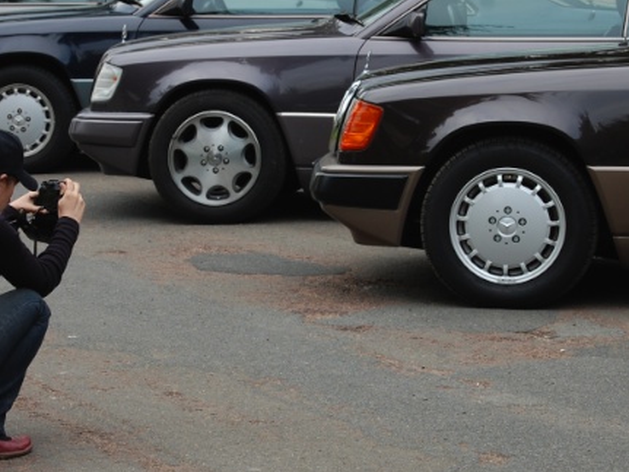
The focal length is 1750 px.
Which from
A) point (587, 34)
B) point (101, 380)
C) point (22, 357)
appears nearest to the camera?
point (22, 357)

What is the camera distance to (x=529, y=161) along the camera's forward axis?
26.2 feet

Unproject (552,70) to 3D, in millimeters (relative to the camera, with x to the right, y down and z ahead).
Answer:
(1100, -762, 8072)

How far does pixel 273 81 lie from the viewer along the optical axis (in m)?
10.2

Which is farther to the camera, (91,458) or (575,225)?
(575,225)

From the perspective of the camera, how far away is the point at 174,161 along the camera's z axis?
1054cm

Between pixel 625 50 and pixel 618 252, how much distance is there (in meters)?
1.09

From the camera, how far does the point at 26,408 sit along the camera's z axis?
21.5 ft

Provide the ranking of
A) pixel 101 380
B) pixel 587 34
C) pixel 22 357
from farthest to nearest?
pixel 587 34 → pixel 101 380 → pixel 22 357

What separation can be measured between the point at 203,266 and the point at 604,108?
8.07ft

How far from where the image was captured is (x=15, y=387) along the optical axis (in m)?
5.87

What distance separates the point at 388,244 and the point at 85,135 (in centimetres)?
298

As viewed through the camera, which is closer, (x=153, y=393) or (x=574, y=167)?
(x=153, y=393)

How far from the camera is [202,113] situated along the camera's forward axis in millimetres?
10411

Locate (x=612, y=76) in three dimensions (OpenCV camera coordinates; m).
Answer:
(1.35, -0.72, 7.94)

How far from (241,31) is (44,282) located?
521 cm

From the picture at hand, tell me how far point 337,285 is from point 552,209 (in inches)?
50.5

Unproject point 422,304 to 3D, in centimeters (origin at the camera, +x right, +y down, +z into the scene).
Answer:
(51, 33, 833)

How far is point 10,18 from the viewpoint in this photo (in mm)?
12815

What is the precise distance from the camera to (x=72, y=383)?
690cm

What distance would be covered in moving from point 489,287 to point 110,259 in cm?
241

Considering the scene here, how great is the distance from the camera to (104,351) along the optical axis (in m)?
7.42
